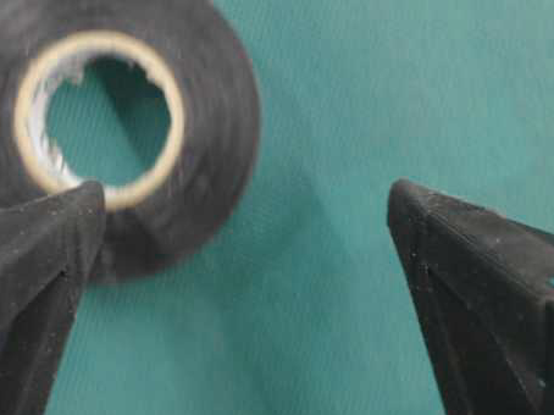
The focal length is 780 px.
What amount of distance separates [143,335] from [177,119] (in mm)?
56

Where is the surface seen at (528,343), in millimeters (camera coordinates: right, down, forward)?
(33, 18, 105)

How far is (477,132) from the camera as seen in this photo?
0.190 metres

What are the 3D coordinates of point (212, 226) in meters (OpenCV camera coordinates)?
(-0.014, 0.004, 0.169)

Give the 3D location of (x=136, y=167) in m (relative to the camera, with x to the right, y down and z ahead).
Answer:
(-0.034, -0.010, 0.186)

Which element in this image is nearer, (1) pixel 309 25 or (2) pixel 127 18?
(2) pixel 127 18

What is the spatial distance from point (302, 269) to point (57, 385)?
0.066 m

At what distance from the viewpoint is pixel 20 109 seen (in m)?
0.166

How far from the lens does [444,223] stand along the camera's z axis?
0.440ft

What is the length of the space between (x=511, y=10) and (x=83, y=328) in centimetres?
12.9

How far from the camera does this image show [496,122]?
19.0cm

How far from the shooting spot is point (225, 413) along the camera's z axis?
0.191 metres

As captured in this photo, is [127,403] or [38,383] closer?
[38,383]

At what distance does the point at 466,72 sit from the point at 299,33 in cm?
4.1

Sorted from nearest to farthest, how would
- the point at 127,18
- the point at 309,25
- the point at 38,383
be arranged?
the point at 38,383 → the point at 127,18 → the point at 309,25

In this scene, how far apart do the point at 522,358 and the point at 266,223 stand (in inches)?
3.49

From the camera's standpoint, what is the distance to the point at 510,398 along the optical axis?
13.2 cm

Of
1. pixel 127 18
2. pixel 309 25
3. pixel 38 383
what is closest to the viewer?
pixel 38 383

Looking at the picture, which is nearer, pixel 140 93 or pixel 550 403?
pixel 550 403

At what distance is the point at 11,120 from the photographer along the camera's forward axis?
16.6 centimetres

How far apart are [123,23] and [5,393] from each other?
0.268 ft

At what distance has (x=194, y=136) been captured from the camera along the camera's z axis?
16.8cm

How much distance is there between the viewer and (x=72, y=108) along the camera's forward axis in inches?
7.24
